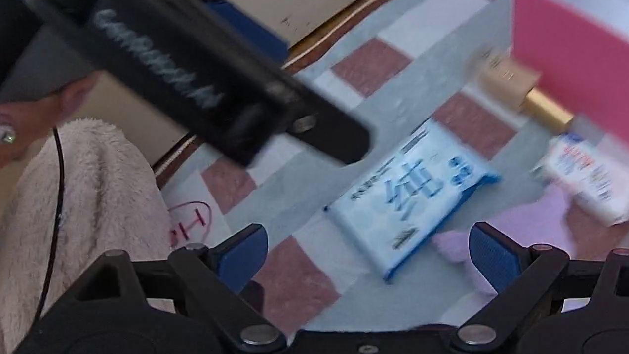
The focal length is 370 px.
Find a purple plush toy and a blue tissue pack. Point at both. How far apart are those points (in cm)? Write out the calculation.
Purple plush toy: at (534, 224), depth: about 22.9 cm
Blue tissue pack: at (412, 193), depth: about 27.9 cm
Offset across the image: about 8.2 cm
Depth offset = 27.9 - 22.9 = 5.0 cm
Straight-line distance = sqrt(offset across the image^2 + depth offset^2) = sqrt(8.2^2 + 5.0^2) = 9.6 cm
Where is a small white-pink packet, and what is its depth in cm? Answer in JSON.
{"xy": [592, 178], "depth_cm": 24.6}
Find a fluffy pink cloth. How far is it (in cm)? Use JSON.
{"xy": [65, 208], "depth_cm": 19.4}
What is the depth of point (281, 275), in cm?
28.9
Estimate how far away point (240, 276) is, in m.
0.103
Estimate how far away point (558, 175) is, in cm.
25.7
